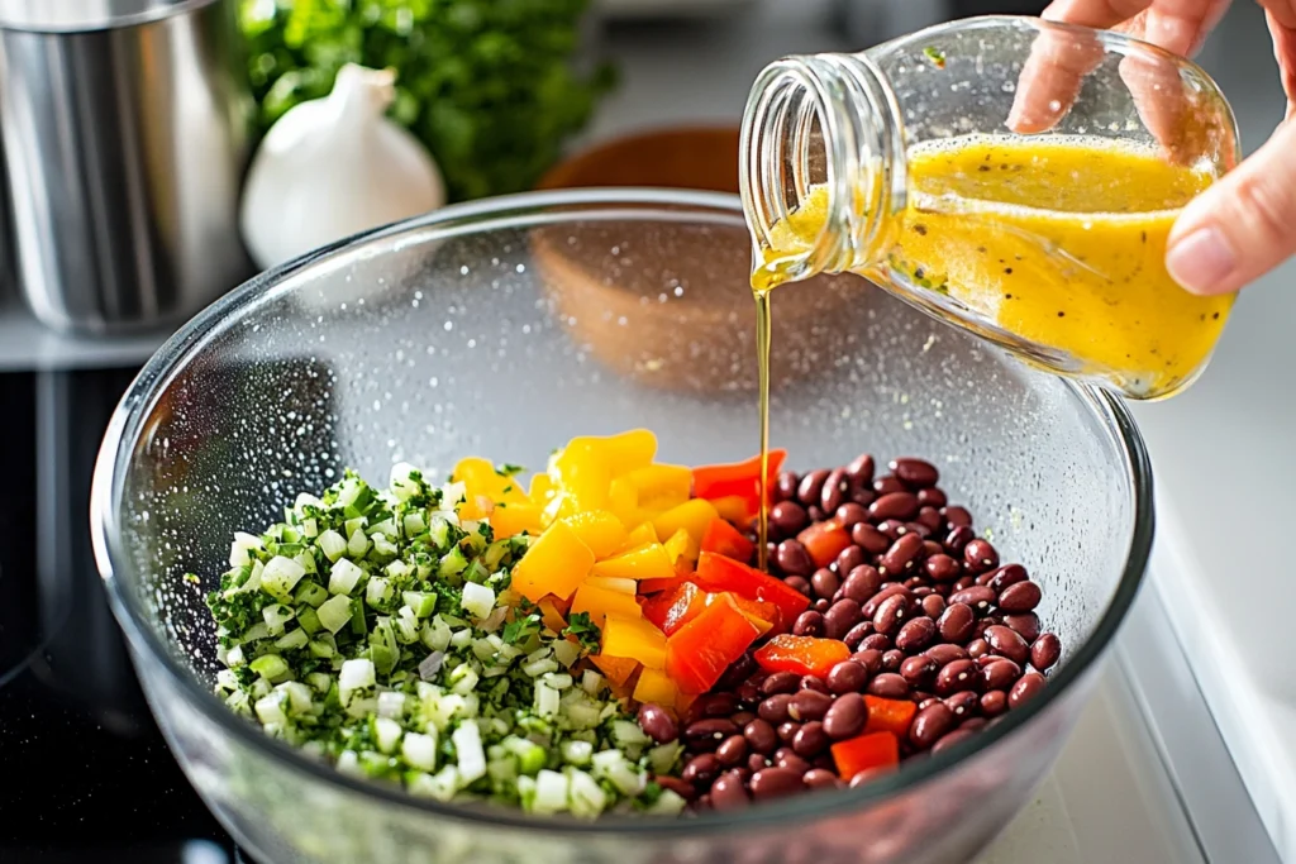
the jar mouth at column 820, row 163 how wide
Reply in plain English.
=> The jar mouth at column 820, row 163 is roughly 0.052 m across.
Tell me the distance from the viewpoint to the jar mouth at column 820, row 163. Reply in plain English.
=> Along the camera's viewing axis, the jar mouth at column 820, row 163 is 0.571 m out.
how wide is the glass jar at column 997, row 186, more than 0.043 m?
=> yes
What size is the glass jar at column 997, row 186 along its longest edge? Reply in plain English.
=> The longest visible dimension of the glass jar at column 997, row 186 is 0.120 m.
